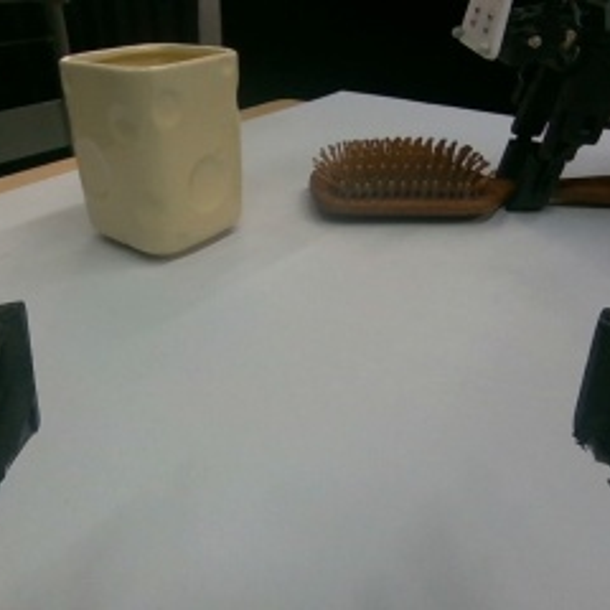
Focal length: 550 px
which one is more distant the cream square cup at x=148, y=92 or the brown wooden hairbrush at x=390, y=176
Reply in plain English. The brown wooden hairbrush is more distant.
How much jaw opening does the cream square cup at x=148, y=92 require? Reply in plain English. It measures about 10 cm.
